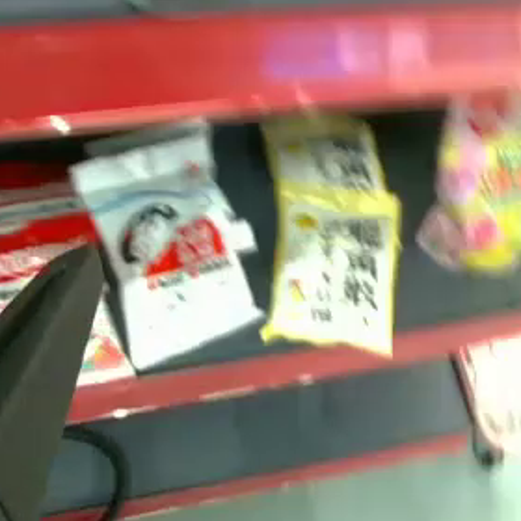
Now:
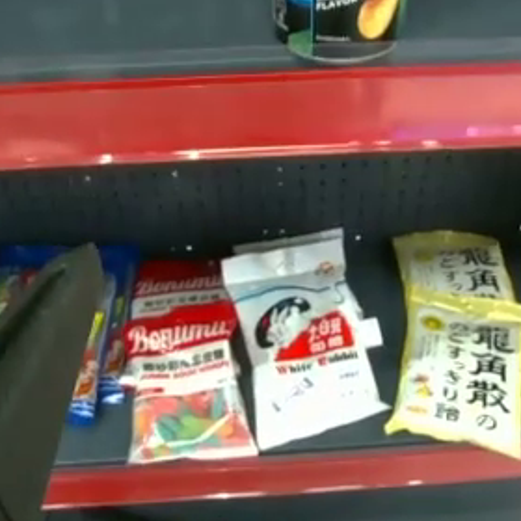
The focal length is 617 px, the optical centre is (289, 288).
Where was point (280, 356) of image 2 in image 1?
[148, 271]
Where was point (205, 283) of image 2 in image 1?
[56, 190]
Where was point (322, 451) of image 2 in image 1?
[201, 363]
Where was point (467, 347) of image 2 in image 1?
[339, 243]
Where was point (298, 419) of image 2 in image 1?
[172, 335]
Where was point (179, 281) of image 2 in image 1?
[25, 189]
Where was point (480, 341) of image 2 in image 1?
[351, 235]
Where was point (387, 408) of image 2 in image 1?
[262, 314]
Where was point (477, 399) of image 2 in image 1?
[349, 298]
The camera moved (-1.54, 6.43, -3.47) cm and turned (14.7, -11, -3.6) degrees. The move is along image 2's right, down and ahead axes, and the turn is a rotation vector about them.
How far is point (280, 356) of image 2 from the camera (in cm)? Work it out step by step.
Match in image 1: (148, 271)
Lens distortion: small
Corrected for the turn = (148, 271) rotated by (-14.7, 11, 3.6) degrees = (264, 425)
Disparity in y = 425 − 356 = 69 px
Pixels from centre = 425 − 288 = 137 px
Depth = (focal length × move down − pixels from centre × move ahead) ÷ disparity = (617 × 6.43 − 137 × (-3.47)) ÷ 69 = (3967.31 − (-475.39)) ÷ 69 = 4442.7 ÷ 69 = 64.4 cm
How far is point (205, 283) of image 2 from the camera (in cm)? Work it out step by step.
Match in image 1: (56, 190)
Lens distortion: small
Corrected for the turn = (56, 190) rotated by (-14.7, 11, 3.6) degrees = (187, 341)
Disparity in y = 341 − 283 = 58 px
Pixels from centre = 341 − 288 = 53 px
Depth = (focal length × move down − pixels from centre × move ahead) ÷ disparity = (617 × 6.43 − 53 × (-3.47)) ÷ 58 = (3967.31 − (-183.91)) ÷ 58 = 4151.22 ÷ 58 = 71.6 cm
